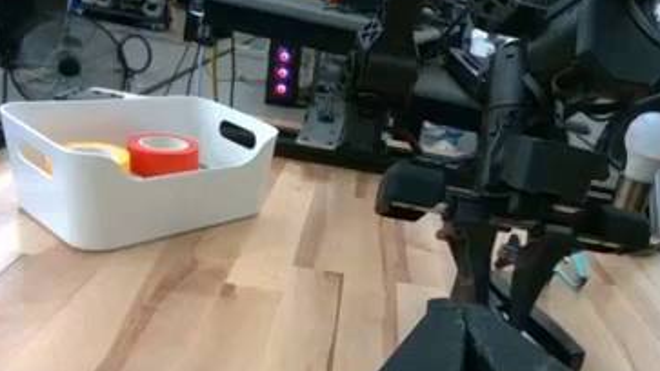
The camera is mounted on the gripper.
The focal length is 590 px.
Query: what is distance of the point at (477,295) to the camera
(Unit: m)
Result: Approximately 0.379 meters
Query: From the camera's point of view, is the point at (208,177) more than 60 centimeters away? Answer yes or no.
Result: No
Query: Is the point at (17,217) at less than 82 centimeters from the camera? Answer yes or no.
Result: Yes
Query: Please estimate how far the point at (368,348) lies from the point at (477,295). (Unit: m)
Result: Approximately 0.085 meters
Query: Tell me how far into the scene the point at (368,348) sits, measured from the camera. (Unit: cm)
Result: Approximately 40.4 centimeters
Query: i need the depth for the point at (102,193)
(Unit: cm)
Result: Approximately 45.8 centimeters
